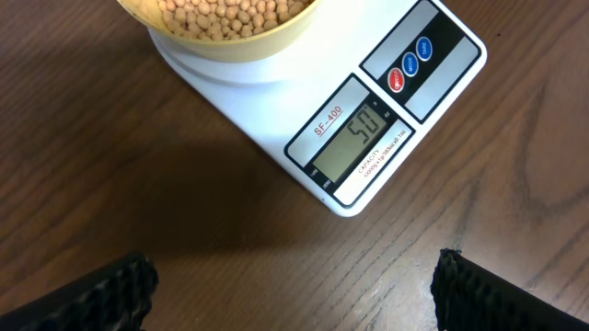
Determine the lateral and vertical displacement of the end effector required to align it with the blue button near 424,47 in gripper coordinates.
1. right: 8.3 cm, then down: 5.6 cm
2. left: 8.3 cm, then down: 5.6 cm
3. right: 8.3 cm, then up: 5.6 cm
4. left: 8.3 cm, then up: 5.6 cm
3.

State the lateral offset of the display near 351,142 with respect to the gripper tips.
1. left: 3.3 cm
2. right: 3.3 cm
2.

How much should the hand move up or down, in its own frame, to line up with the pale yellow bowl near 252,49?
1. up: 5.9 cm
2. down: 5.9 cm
1.

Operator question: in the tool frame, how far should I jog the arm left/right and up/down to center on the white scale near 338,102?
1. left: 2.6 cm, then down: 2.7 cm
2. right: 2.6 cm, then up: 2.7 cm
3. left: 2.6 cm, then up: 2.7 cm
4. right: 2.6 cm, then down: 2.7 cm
2.

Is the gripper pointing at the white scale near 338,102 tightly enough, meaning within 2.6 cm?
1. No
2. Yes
1.

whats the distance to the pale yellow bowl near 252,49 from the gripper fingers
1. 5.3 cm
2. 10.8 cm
2.

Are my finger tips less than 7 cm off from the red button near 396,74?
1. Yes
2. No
2.

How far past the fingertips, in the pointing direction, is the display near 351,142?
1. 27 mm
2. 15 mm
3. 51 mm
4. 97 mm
4.

